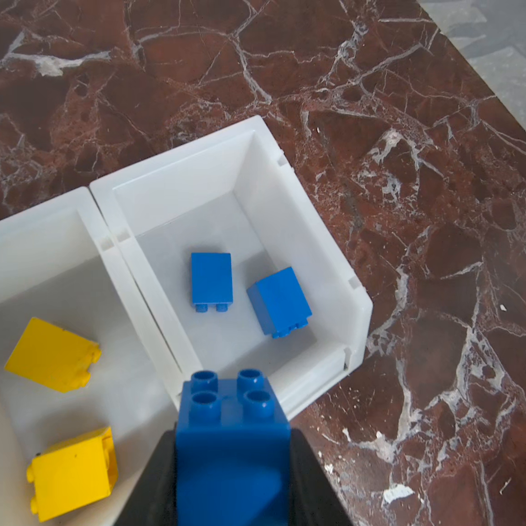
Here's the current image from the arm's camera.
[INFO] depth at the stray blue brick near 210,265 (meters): 0.241
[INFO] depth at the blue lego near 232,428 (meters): 0.078
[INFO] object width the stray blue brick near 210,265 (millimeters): 31
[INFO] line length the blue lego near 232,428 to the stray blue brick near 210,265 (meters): 0.170
